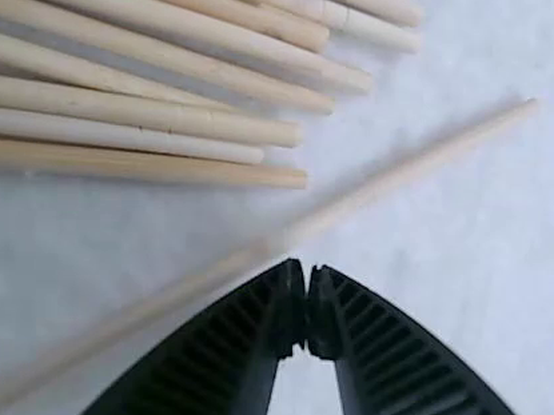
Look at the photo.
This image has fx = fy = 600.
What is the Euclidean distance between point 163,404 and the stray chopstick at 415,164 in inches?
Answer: 4.5 inches
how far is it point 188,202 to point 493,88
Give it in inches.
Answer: 4.1 inches
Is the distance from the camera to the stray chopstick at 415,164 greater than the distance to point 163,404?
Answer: yes
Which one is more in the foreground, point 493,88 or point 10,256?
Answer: point 10,256
